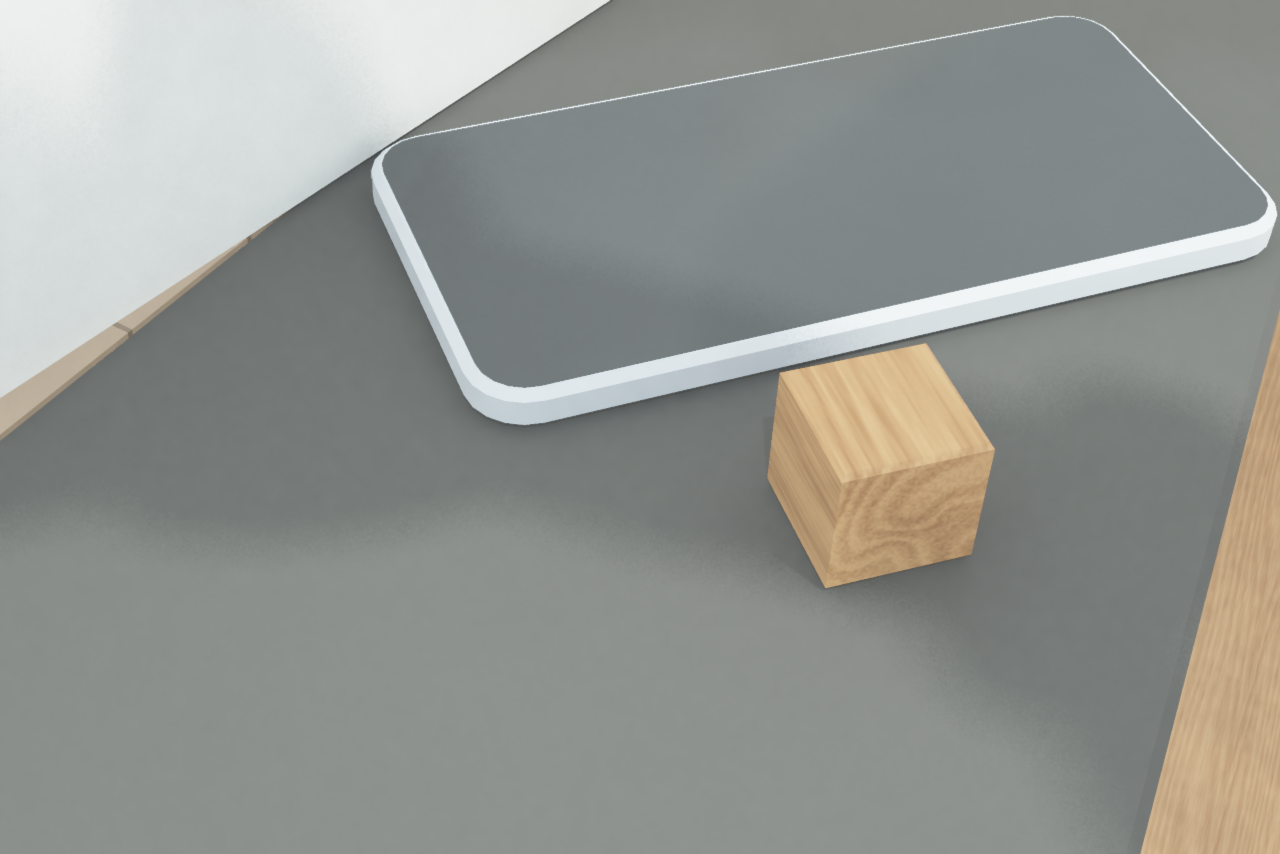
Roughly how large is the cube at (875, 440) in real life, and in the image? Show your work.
True span ≈ 3.4 cm
Edges: (856, 357), (905, 569)
Span in pixels = √((905 − 856)² + (569 − 357)²) = 218 px
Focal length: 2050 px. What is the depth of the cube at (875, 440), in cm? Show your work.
Distance from the camera = focal length × true span ÷ span in pixels = 2050 × 3.4 ÷ 218 = 32.0 cm
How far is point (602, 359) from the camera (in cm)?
34.2
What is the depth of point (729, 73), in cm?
41.9
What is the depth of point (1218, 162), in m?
0.390
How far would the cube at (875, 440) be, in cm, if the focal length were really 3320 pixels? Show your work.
Distance from the camera = focal length × true span ÷ span in pixels = 3320 × 3.4 ÷ 218 = 51.8 cm
